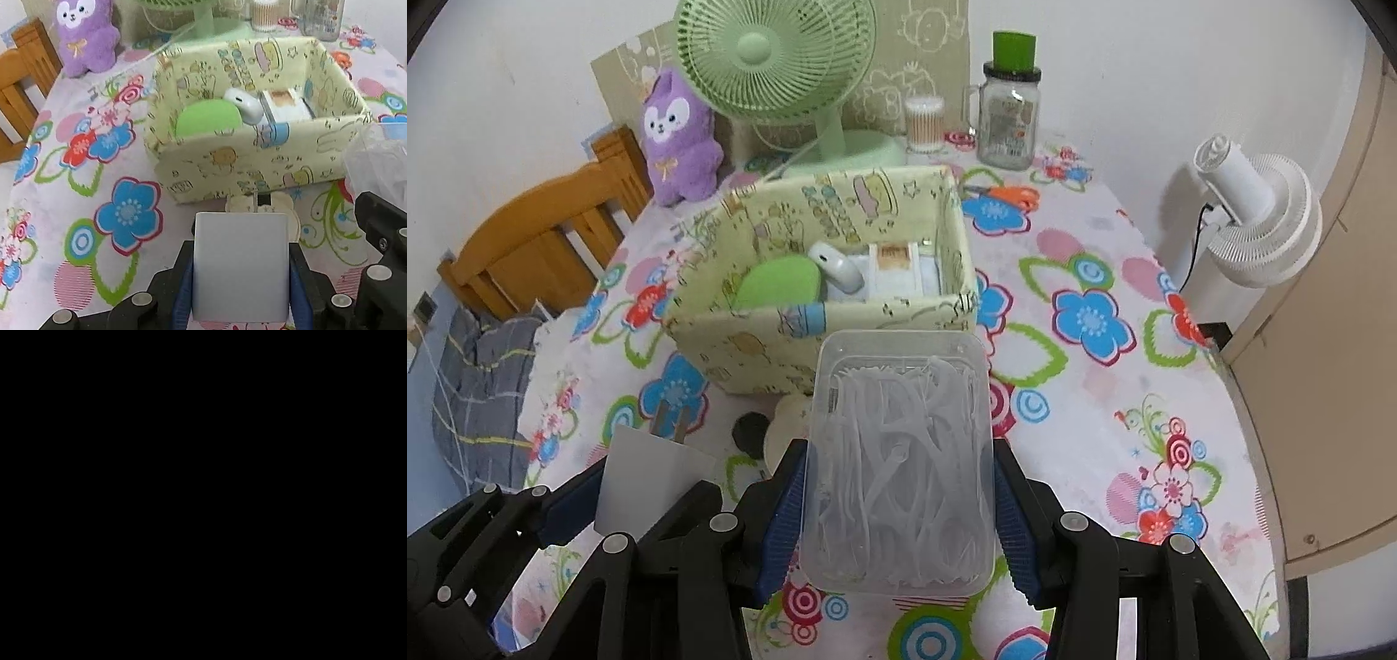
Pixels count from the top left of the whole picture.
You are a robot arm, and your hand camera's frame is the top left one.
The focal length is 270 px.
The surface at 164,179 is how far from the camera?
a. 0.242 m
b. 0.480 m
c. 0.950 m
a. 0.242 m
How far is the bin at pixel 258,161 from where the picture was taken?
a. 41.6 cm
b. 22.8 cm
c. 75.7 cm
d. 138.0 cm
b. 22.8 cm
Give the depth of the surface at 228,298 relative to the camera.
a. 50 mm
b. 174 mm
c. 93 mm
c. 93 mm
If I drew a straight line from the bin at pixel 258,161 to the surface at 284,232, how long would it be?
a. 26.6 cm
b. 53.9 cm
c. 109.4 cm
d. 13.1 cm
d. 13.1 cm
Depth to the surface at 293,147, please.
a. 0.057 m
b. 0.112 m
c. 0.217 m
c. 0.217 m
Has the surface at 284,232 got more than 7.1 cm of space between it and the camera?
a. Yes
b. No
a. Yes
